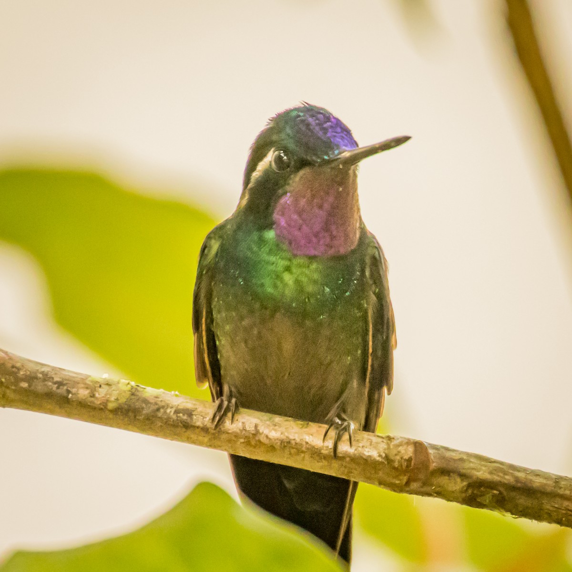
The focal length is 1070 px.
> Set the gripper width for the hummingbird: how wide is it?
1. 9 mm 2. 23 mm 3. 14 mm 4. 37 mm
4.
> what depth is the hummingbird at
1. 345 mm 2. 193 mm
2.
